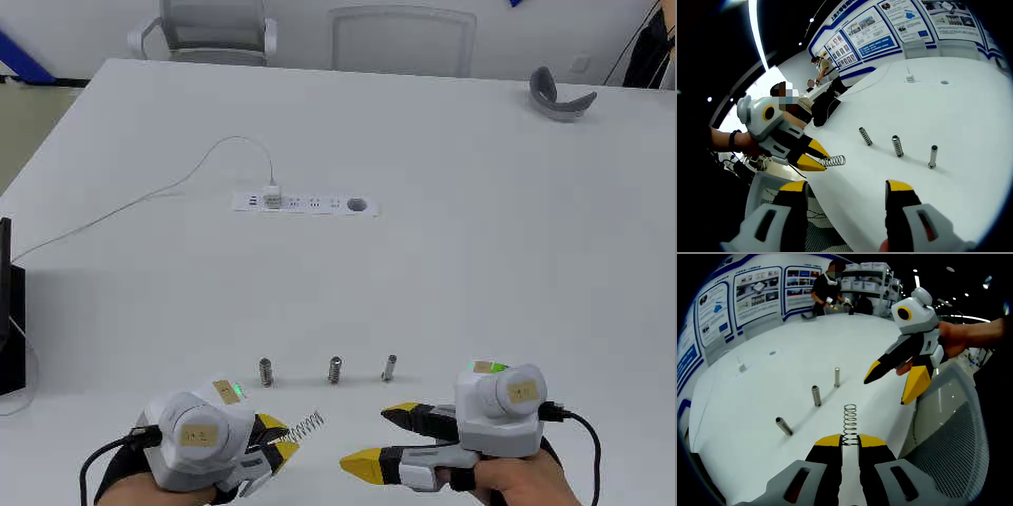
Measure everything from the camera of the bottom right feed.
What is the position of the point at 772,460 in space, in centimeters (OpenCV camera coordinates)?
(-14.5, 15.3, 14.0)

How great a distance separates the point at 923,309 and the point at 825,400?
0.917 ft

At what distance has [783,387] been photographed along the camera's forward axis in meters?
0.285

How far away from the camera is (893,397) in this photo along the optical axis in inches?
11.43

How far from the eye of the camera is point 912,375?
0.115 meters

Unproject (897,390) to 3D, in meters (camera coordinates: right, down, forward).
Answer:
(0.153, 0.023, 0.311)

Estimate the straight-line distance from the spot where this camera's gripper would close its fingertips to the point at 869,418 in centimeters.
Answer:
13.4

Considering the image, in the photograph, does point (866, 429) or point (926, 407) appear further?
point (926, 407)

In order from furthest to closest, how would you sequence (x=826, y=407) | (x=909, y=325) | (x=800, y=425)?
(x=826, y=407)
(x=800, y=425)
(x=909, y=325)

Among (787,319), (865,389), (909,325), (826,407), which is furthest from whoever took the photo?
(787,319)

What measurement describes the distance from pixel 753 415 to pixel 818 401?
0.184m

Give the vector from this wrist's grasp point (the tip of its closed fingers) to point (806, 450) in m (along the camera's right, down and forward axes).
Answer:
(-0.082, 0.071, 0.056)

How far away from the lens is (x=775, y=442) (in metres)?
0.171

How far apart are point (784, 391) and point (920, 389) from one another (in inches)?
12.13

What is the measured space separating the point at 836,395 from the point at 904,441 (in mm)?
198

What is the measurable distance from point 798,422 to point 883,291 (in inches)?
96.04

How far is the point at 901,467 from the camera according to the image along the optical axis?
46 mm

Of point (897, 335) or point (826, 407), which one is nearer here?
point (826, 407)

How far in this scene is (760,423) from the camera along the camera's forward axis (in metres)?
0.194

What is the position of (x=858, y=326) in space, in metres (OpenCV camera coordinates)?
(0.092, -0.455, 0.822)

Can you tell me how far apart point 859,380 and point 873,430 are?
6.33 inches

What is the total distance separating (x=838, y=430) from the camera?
0.212 metres

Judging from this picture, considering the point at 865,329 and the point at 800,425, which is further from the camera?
the point at 865,329

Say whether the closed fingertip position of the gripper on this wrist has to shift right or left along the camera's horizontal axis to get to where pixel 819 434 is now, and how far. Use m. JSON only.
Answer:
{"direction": "left", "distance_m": 0.060}

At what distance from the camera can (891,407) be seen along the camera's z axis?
0.265 m

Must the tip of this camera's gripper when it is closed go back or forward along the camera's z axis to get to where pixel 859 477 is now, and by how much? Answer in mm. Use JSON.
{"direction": "forward", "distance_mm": 27}

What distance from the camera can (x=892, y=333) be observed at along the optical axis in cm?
81.5
